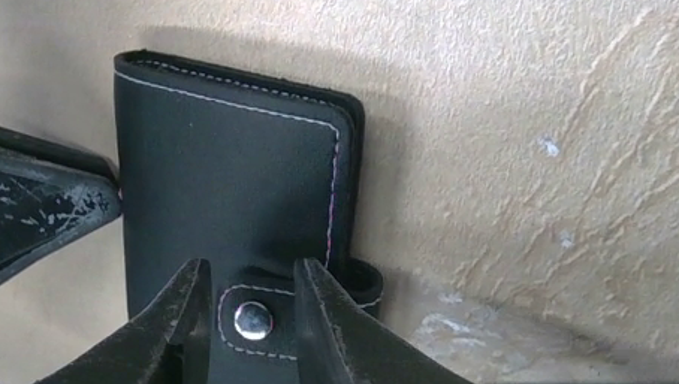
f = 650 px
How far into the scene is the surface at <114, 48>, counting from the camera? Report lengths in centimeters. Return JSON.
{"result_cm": 18.8}

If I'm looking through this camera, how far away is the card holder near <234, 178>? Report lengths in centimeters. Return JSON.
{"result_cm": 15.6}

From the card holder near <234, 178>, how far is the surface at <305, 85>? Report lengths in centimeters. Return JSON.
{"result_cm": 2.8}

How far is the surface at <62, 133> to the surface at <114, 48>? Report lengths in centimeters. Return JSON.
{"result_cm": 4.5}

